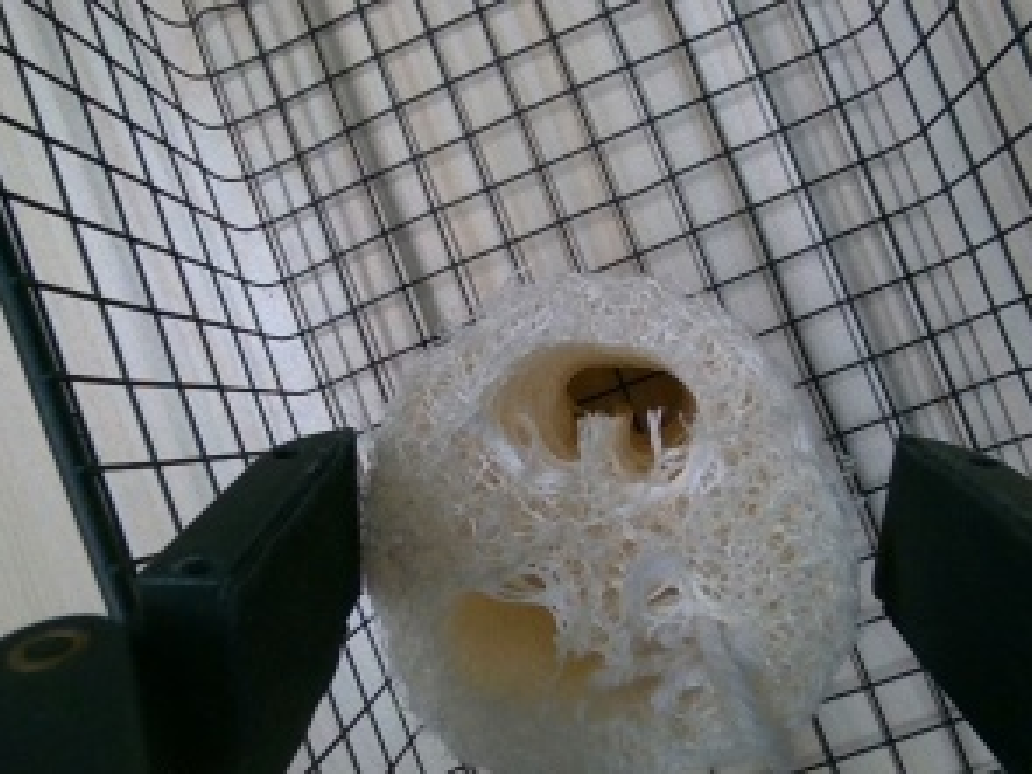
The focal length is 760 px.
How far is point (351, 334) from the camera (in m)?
0.17
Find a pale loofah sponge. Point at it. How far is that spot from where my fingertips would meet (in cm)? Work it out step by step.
Where the fingertips would meet: pixel (604, 464), depth ≈ 11.2 cm
Pale loofah sponge: pixel (610, 555), depth ≈ 8.7 cm
Ahead = object depth - fingertip depth = 8.7 - 11.2 = -2.5 cm
Right of the fingertips ≈ -0.1 cm
Down from the fingertips ≈ 0.9 cm
Distance = √(ahead² + right² + down²) = √((-2.5)² + (-0.1)² + 0.9²) = 2.7 cm
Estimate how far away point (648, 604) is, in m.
0.09
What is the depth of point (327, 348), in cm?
17.6
